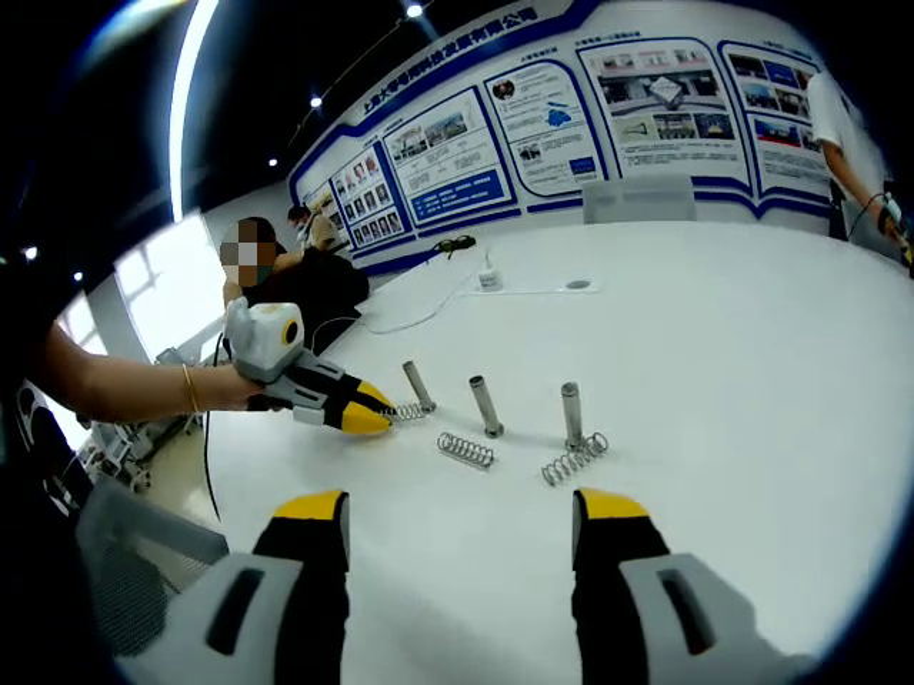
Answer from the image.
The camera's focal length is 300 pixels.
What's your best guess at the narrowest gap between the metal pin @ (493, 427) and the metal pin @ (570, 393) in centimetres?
5.8
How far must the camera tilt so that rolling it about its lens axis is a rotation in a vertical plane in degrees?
25
